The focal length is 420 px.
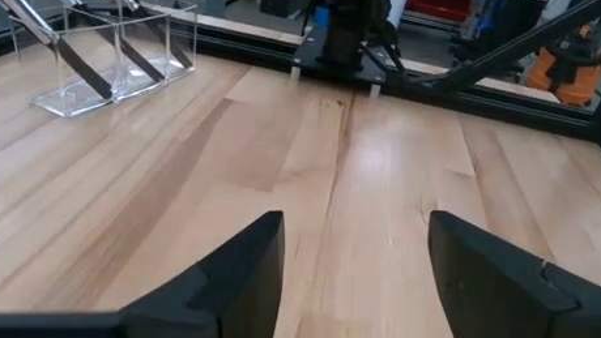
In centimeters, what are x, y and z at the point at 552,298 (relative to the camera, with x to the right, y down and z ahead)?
(3.7, 1.9, 6.1)

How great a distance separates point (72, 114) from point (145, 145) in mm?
85

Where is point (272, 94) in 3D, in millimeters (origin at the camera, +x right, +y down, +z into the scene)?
(-33, -89, 506)

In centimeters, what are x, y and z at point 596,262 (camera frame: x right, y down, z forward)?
(24.1, 7.7, 33.1)

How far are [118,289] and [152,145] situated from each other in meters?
0.157

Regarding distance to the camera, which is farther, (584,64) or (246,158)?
(584,64)

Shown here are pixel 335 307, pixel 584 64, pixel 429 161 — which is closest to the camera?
pixel 335 307

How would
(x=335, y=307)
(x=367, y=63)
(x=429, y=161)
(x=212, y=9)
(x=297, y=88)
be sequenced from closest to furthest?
1. (x=335, y=307)
2. (x=429, y=161)
3. (x=297, y=88)
4. (x=367, y=63)
5. (x=212, y=9)

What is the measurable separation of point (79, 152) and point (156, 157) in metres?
0.059

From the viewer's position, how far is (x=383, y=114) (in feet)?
1.676

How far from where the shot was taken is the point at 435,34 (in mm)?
3691

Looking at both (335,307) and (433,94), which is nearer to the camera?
(335,307)

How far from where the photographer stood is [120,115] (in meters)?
0.408

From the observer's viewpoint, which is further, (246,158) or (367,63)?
(367,63)

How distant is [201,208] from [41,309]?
0.117 m

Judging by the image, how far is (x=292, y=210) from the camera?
33.0 cm

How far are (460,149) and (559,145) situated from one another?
16.4 cm

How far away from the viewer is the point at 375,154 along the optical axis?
42.2cm

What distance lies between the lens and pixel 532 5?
311.0 cm

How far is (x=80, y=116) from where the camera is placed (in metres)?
0.397

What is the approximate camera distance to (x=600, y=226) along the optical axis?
0.379 metres

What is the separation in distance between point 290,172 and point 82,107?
0.694 ft

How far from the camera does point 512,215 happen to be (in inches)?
14.58
